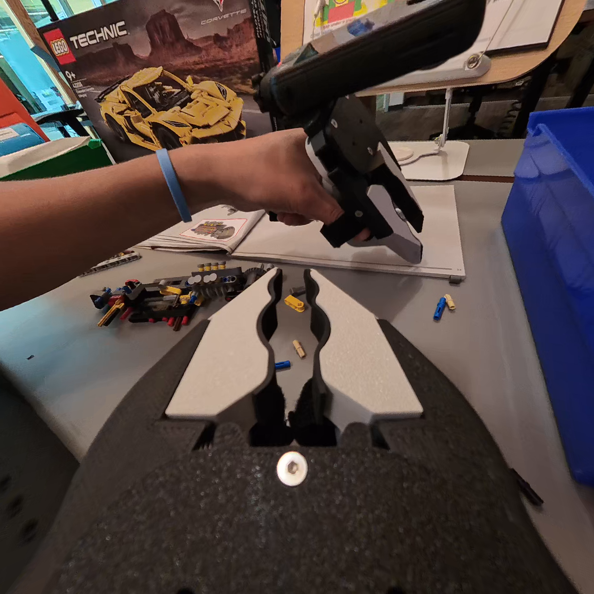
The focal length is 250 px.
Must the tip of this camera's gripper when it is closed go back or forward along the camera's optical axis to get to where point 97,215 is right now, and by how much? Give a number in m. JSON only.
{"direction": "forward", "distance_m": 0.047}

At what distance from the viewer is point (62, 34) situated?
41.0cm

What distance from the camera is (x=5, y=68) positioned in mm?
3840

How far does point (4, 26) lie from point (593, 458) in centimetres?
687.9

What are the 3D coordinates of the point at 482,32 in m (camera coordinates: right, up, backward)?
(0.196, 0.279, -0.263)

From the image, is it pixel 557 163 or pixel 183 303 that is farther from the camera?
pixel 183 303

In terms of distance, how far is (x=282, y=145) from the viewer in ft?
0.637

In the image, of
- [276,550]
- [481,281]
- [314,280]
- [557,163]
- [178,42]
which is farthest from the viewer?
[178,42]

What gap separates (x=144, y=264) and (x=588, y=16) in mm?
1714

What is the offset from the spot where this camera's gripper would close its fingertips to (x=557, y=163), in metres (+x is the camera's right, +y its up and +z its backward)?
(0.181, 0.077, -0.020)

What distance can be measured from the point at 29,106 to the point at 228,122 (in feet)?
19.714

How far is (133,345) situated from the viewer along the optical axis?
250 millimetres

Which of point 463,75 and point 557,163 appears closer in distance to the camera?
point 557,163

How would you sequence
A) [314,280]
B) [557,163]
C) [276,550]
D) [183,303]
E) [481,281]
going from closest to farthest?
[276,550]
[314,280]
[557,163]
[481,281]
[183,303]

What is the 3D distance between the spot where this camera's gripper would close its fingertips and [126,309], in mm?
235

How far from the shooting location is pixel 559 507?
0.126m

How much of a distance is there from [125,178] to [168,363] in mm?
188

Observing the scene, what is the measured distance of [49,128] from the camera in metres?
3.944

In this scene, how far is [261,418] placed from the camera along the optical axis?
2.99 inches

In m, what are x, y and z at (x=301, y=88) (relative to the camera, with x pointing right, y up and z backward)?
(0.003, 0.127, -0.152)

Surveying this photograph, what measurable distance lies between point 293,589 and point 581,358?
7.09 inches

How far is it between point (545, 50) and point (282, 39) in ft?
1.069

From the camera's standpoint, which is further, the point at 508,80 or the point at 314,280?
the point at 508,80

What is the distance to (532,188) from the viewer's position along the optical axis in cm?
21.1

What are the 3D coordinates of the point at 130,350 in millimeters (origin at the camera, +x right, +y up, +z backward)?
(-165, -53, -246)

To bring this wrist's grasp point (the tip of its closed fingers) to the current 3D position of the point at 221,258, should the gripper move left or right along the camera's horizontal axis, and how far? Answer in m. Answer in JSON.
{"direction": "left", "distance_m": 0.100}

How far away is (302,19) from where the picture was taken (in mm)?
348
